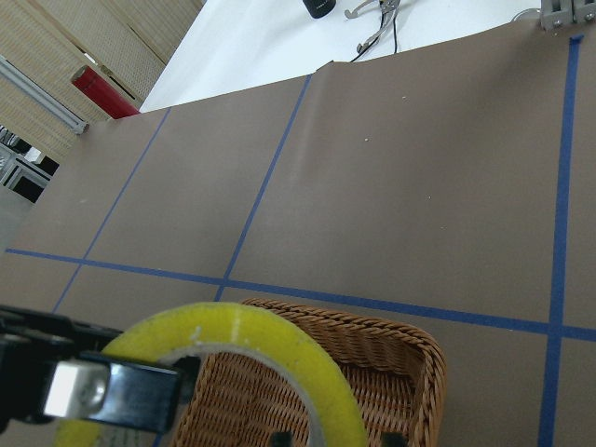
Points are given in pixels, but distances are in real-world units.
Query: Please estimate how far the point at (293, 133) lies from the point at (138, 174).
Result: 15.9 inches
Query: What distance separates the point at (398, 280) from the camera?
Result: 18.2 inches
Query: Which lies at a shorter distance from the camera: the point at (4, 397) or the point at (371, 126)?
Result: the point at (4, 397)
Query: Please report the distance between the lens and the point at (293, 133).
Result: 27.4 inches
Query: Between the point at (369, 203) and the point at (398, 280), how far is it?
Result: 4.6 inches
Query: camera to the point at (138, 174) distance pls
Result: 36.2 inches
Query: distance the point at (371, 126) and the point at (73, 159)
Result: 36.4 inches
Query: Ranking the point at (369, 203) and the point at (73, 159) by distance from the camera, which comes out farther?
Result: the point at (73, 159)
